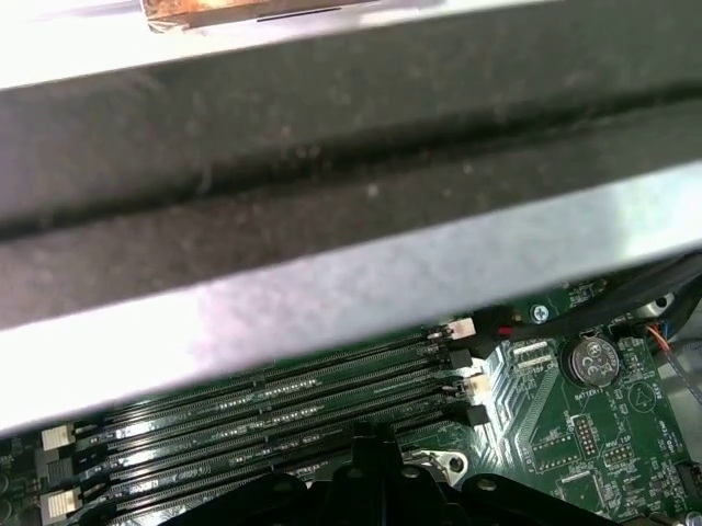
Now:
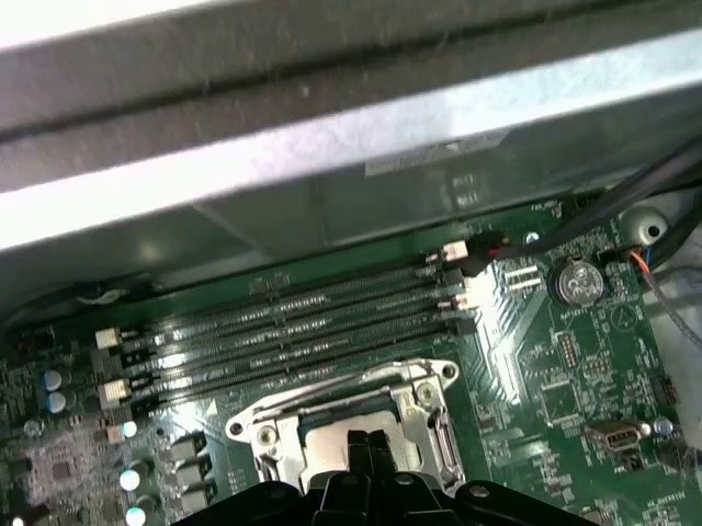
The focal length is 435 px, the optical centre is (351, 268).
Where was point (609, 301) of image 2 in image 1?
[625, 380]
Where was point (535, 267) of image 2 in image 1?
[545, 343]
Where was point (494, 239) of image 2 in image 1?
[502, 314]
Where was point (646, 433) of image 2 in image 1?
out of view
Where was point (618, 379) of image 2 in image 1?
[642, 468]
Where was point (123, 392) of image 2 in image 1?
[71, 506]
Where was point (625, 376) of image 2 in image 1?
[649, 464]
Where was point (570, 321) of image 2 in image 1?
[586, 403]
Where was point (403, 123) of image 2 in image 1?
[525, 243]
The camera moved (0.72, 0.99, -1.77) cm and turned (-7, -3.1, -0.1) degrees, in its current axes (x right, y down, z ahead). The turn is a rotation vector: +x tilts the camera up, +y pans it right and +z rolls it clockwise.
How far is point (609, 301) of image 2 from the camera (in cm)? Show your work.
Match in image 1: (625, 380)
Lens distortion: small
Corrected for the turn = (625, 380) rotated by (7, 3.1, 0.1) degrees = (652, 328)
Parallax in x = 652 - 609 = 43 px
Pixels from centre = 652 - 351 = 301 px
Depth = (focal length * move right - pixels from centre * move ahead) / parallax = (435 * 0.72 - 301 * (-1.77)) / 43 = (313.2 - (-532.77)) / 43 = 845.97 / 43 = 19.7 cm
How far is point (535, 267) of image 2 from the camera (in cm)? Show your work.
Match in image 1: (545, 343)
Lens distortion: small
Corrected for the turn = (545, 343) rotated by (7, 3.1, 0.1) degrees = (571, 291)
Parallax in x = 571 - 535 = 36 px
Pixels from centre = 571 - 351 = 220 px
Depth = (focal length * move right - pixels from centre * move ahead) / parallax = (435 * 0.72 - 220 * (-1.77)) / 36 = (313.2 - (-389.4)) / 36 = 702.6 / 36 = 19.5 cm
